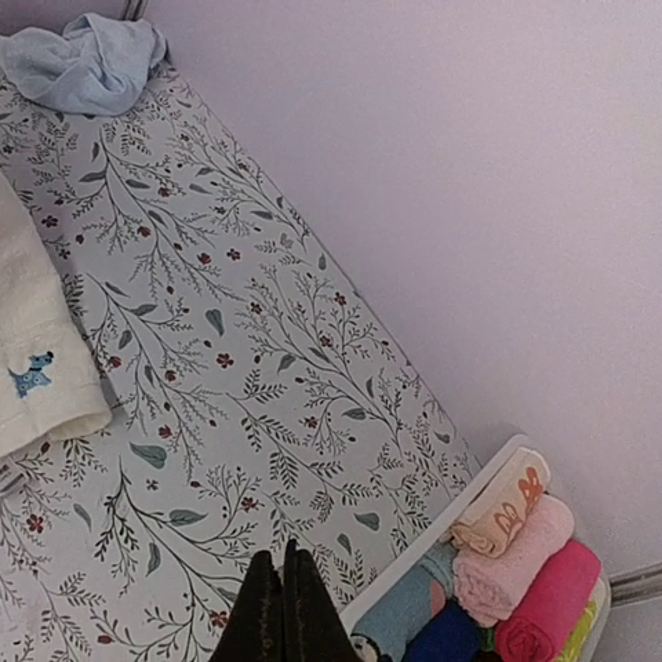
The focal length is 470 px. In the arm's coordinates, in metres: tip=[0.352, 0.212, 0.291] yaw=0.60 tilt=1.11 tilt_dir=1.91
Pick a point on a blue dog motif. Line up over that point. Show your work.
Blue dog motif: pixel (33, 378)
Going straight down, the gripper lands at: (111, 591)
Error right in the picture ≈ -0.087 m
Error up in the picture ≈ 0.156 m
Picture right, in the arm's axes = (cos(yaw), sin(yaw)) = (cos(0.60), sin(0.60)) = (0.825, 0.565)
Picture up, in the arm's axes = (-sin(yaw), cos(yaw)) = (-0.565, 0.825)
Move = error right × picture right + error up × picture up = -0.087 × (0.825, 0.565) + 0.156 × (-0.565, 0.825) = (-0.160, 0.080) m
Target = tip + move = (0.352, 0.212) + (-0.160, 0.080) = (0.192, 0.292) m
Length of the move = √((-0.160)² + 0.080²) = 0.179 m
Lined up before the move (within 0.02 m)? 0.179 ≥ 0.02, so no
